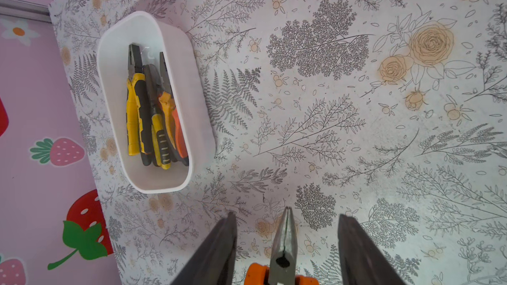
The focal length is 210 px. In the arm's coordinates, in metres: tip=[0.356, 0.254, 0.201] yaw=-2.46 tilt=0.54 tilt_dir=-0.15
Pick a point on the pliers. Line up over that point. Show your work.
Pliers: at (292, 282)
Where the gripper would land: (341, 143)
Error right in the image ≈ -0.014 m
Error up in the image ≈ -0.065 m
Image right, in the arm's axes = (cos(yaw), sin(yaw)) = (cos(-2.46), sin(-2.46)) = (-0.777, -0.630)
Image up, in the arm's axes = (-sin(yaw), cos(yaw)) = (0.630, -0.777)
Move = error right × image right + error up × image up = -0.014 × (-0.777, -0.630) + (-0.065) × (0.630, -0.777) = (-0.030, 0.059) m
Goal = tip + move = (0.356, 0.254) + (-0.030, 0.059) = (0.326, 0.313) m
Length of the move = √((-0.030)² + 0.059²) = 0.066 m
Lined up before moving (within 0.02 m)? 0.066 ≥ 0.02, so no
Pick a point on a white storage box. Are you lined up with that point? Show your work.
White storage box: at (138, 28)
Where the gripper would land: (341, 143)
Error right in the image ≈ -0.312 m
Error up in the image ≈ 0.152 m
Image right, in the arm's axes = (cos(yaw), sin(yaw)) = (cos(-2.46), sin(-2.46)) = (-0.777, -0.630)
Image up, in the arm's axes = (-sin(yaw), cos(yaw)) = (0.630, -0.777)
Move = error right × image right + error up × image up = -0.312 × (-0.777, -0.630) + 0.152 × (0.630, -0.777) = (0.338, 0.078) m
Goal = tip + move = (0.356, 0.254) + (0.338, 0.078) = (0.694, 0.332) m
Length of the move = √(0.338² + 0.078²) = 0.347 m
Lined up (within 0.02 m)? 0.347 ≥ 0.02, so no
